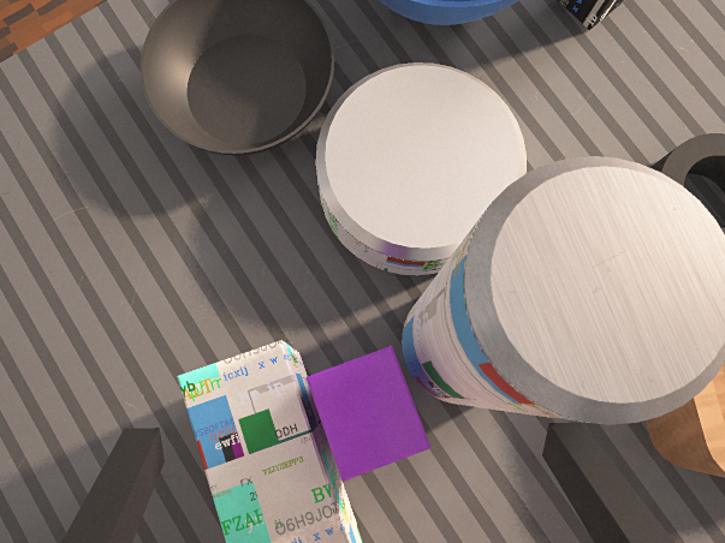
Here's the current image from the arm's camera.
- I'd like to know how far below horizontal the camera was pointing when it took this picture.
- 77 degrees
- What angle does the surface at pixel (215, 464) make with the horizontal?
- 0 degrees
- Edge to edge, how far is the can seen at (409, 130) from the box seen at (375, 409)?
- 0.038 m
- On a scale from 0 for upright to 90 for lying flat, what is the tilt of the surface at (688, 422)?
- 0 degrees
